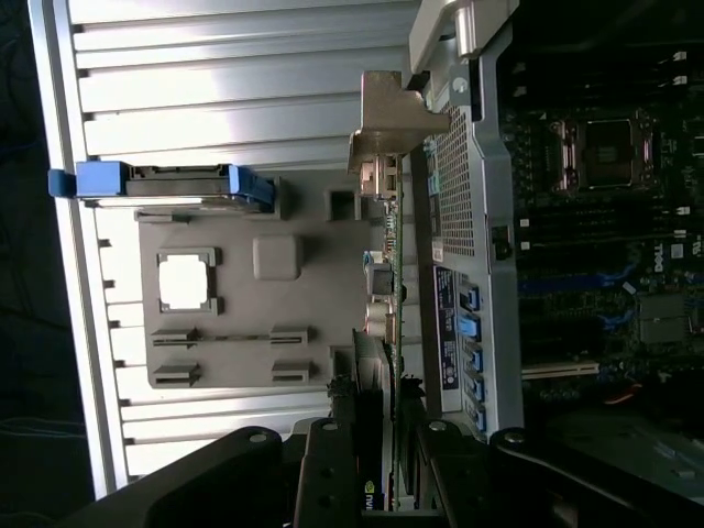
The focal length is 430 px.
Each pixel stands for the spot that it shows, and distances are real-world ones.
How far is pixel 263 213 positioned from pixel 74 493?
1.427 metres

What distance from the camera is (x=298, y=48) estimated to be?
40.3 centimetres

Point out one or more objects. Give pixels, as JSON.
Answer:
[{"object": "gpu", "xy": [389, 318]}]

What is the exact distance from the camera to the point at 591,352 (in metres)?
0.411

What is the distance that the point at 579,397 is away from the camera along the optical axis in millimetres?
409

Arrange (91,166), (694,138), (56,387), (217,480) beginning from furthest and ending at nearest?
(56,387)
(694,138)
(91,166)
(217,480)

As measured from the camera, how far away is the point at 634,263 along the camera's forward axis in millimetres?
405

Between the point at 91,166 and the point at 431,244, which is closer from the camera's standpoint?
the point at 91,166

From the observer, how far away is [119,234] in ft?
1.364

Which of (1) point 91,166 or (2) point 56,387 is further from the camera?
(2) point 56,387

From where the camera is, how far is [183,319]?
0.411 metres

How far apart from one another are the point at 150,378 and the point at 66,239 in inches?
6.19

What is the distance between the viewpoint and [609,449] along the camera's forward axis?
342 millimetres

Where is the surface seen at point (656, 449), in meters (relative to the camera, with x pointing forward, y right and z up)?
(0.336, 0.239, -0.141)

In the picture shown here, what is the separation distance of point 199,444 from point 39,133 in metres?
1.215

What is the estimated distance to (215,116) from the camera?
40.8 cm

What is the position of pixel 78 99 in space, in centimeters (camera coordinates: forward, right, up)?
(40.5, -25.7, 16.1)

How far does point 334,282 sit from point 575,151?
0.252m
